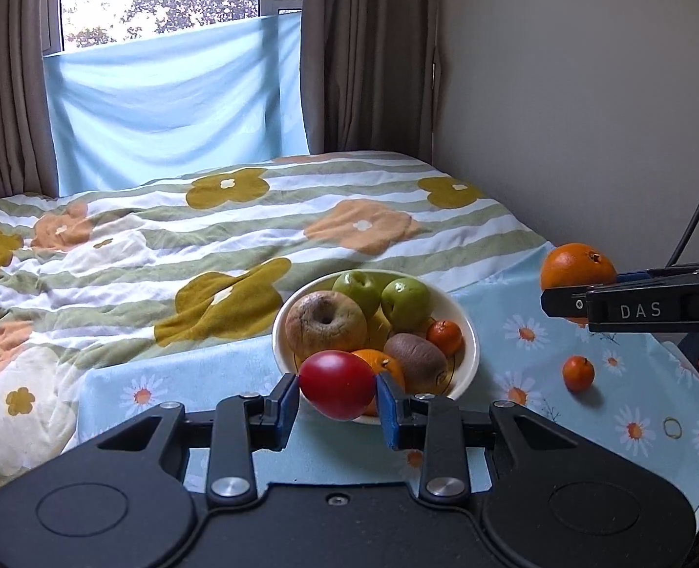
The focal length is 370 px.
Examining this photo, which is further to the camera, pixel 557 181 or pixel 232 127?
pixel 232 127

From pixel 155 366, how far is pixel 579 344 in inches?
19.24

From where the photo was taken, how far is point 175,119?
126.4 cm

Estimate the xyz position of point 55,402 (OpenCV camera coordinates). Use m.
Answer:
(-0.518, 0.203, 0.461)

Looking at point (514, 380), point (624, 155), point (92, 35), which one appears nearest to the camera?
point (514, 380)

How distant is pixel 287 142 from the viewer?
1536 mm

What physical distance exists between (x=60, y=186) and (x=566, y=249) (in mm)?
1759

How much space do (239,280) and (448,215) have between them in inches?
23.28

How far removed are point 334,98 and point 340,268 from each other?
0.958m

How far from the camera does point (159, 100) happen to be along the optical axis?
3.918ft

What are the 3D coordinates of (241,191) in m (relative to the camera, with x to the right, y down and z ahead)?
(-0.320, -0.277, 1.031)

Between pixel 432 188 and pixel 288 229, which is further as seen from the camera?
pixel 432 188

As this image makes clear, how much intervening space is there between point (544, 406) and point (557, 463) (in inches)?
12.02

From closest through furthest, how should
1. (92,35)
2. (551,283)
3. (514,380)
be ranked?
1. (551,283)
2. (514,380)
3. (92,35)

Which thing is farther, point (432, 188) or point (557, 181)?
point (432, 188)

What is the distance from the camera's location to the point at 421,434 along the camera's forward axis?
0.320 ft

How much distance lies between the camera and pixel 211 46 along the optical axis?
3.787ft

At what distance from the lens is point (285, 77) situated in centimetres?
134.3

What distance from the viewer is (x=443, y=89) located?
1.317 meters

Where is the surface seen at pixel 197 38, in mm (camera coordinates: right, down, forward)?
(-589, -983, 1111)

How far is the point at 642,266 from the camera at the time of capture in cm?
73.2

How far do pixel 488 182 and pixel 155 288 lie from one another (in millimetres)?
1144

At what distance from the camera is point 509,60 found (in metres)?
0.958
